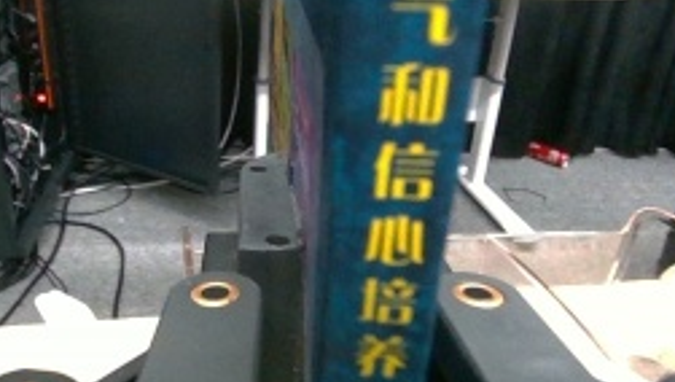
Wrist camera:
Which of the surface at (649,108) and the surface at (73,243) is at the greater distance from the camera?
The surface at (649,108)

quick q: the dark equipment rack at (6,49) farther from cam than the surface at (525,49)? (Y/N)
N

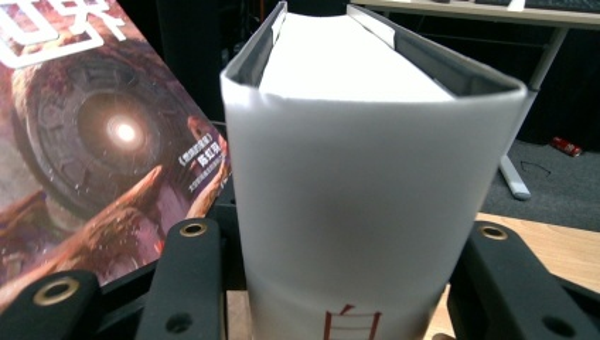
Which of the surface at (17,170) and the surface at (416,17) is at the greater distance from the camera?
The surface at (416,17)

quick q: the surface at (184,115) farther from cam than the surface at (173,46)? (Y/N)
N

